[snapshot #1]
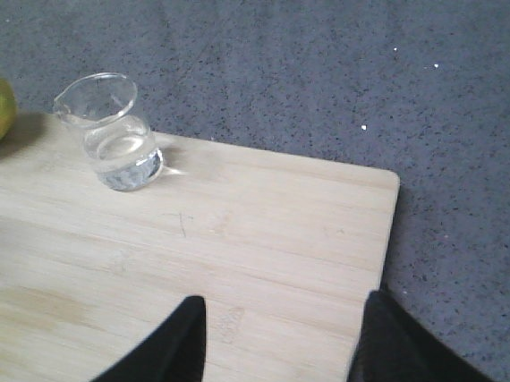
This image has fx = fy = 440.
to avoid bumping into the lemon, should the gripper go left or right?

right

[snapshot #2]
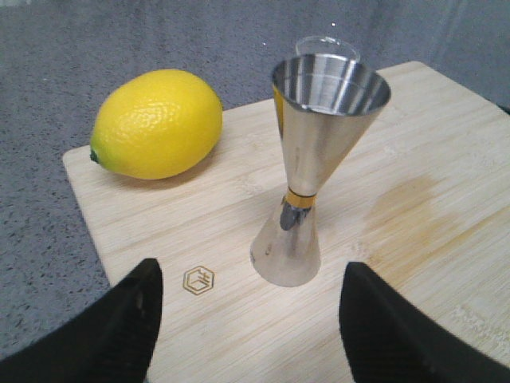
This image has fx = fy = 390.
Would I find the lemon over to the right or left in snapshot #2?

left

